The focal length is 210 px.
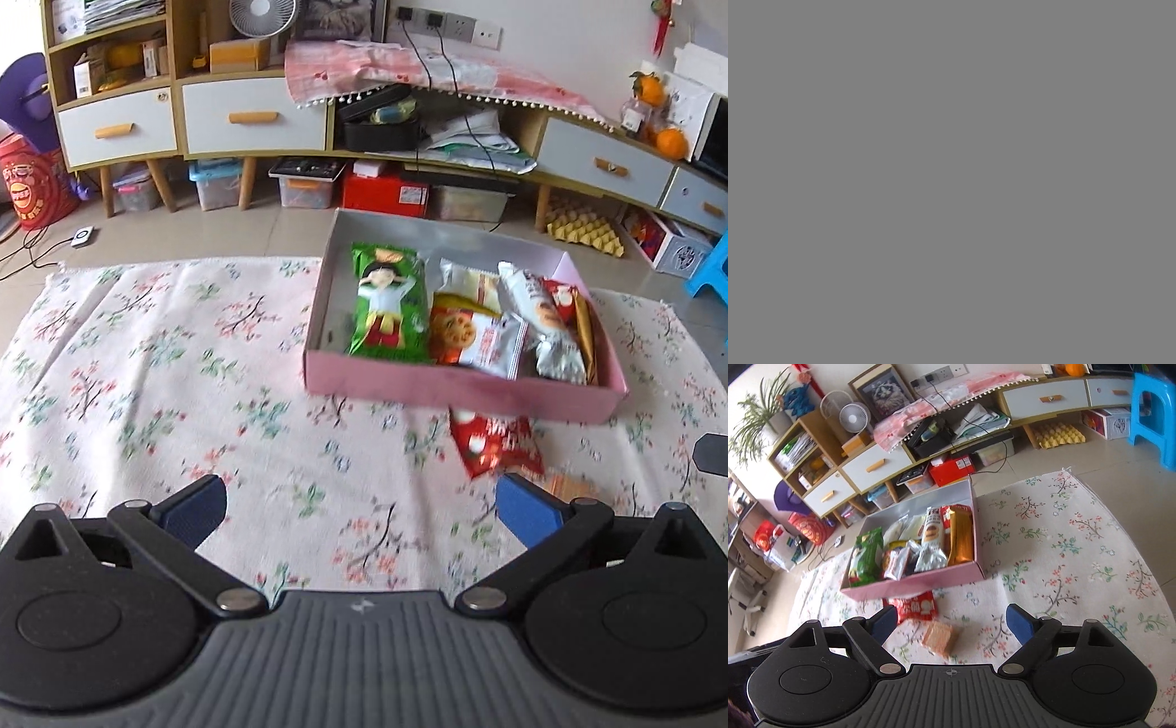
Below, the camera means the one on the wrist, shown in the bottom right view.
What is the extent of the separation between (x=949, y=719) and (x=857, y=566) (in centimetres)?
31.6

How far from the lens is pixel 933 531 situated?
0.307 meters

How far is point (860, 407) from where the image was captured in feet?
2.640

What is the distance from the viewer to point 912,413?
820mm

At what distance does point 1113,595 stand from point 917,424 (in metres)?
1.002

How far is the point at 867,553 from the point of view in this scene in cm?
32.4

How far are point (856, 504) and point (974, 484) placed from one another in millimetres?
742

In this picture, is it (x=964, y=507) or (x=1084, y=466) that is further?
(x=1084, y=466)

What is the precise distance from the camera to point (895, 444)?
2.954ft

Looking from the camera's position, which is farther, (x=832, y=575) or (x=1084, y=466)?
(x=1084, y=466)

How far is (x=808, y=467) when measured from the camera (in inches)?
40.42

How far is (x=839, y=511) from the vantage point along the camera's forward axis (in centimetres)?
125.0

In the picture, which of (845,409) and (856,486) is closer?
(845,409)

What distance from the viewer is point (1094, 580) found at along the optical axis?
215mm

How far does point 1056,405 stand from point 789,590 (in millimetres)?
2206

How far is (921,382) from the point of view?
0.838m

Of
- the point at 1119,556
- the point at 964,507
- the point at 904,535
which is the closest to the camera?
the point at 1119,556

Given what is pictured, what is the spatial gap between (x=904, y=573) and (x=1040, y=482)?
0.297 meters

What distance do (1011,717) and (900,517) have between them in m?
0.445

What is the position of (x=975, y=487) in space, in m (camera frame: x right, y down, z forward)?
(0.112, -0.347, 0.988)

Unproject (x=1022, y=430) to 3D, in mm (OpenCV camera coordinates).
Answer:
(392, -711, 976)

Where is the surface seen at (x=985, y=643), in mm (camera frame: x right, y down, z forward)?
(39, 103, 233)

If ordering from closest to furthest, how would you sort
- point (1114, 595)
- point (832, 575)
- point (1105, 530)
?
point (1114, 595), point (1105, 530), point (832, 575)
